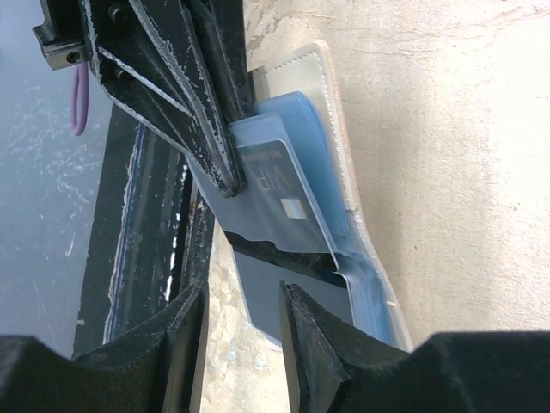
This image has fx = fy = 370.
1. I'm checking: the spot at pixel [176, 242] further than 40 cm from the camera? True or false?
false
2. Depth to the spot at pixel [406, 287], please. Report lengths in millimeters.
202 mm
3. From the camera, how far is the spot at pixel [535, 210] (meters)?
0.179 m
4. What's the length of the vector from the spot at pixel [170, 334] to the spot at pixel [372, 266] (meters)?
0.080 m
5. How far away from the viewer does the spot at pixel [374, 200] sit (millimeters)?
219 mm
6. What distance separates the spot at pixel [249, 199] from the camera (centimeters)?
15.8 cm
